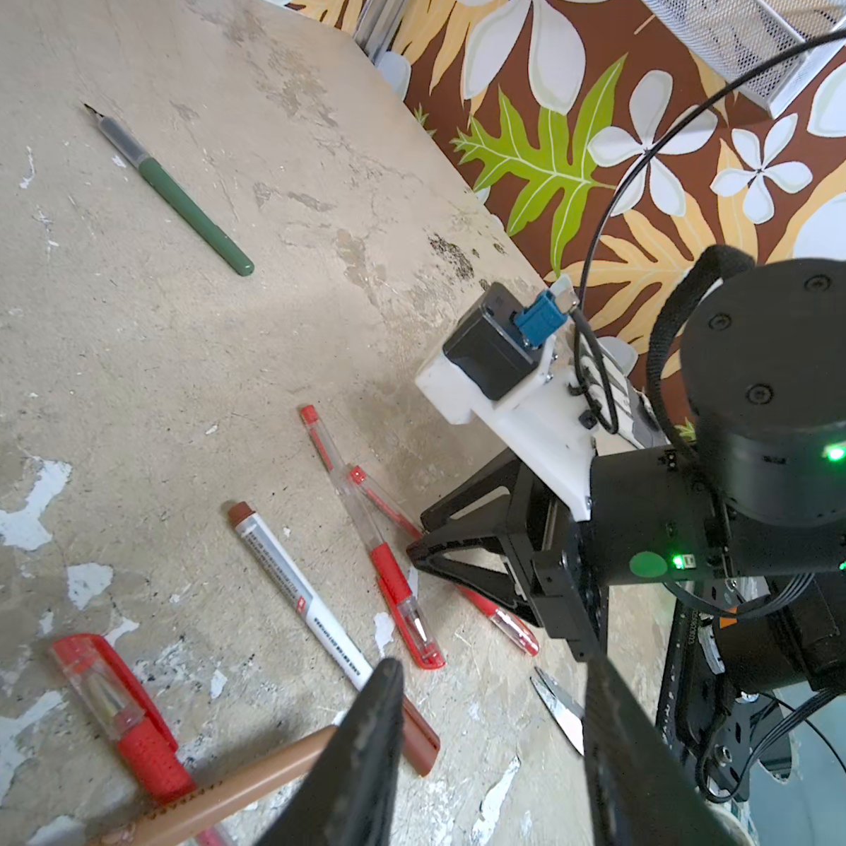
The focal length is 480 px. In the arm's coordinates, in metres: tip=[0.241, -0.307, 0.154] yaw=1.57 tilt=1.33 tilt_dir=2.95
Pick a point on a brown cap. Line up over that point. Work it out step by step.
Brown cap: at (419, 735)
Going straight down, the gripper lands at: (274, 790)
Offset right in the picture ≈ 0.061 m
Offset up in the picture ≈ 0.026 m
Picture right, in the arm's axes = (cos(yaw), sin(yaw)) = (cos(1.57), sin(1.57)) = (0.001, 1.000)
Picture up, in the arm's axes = (-sin(yaw), cos(yaw)) = (-1.000, 0.001)
Move = offset right × picture right + offset up × picture up = 0.061 × (0.001, 1.000) + 0.026 × (-1.000, 0.001) = (-0.026, 0.061) m
Goal = tip + move = (0.241, -0.307) + (-0.026, 0.061) = (0.215, -0.246) m
Length of the move = √((-0.026)² + 0.061²) = 0.066 m
Lined up to begin with (within 0.02 m)? 0.066 ≥ 0.02, so no
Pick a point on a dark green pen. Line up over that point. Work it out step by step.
Dark green pen: at (112, 128)
Going straight down, the gripper lands at: (274, 790)
Offset right in the picture ≈ -0.188 m
Offset up in the picture ≈ 0.277 m
Picture right, in the arm's axes = (cos(yaw), sin(yaw)) = (cos(1.57), sin(1.57)) = (0.001, 1.000)
Picture up, in the arm's axes = (-sin(yaw), cos(yaw)) = (-1.000, 0.001)
Move = offset right × picture right + offset up × picture up = -0.188 × (0.001, 1.000) + 0.277 × (-1.000, 0.001) = (-0.277, -0.188) m
Goal = tip + move = (0.241, -0.307) + (-0.277, -0.188) = (-0.036, -0.495) m
Length of the move = √((-0.277)² + (-0.188)²) = 0.335 m
Lined up to begin with (within 0.02 m)? 0.335 ≥ 0.02, so no
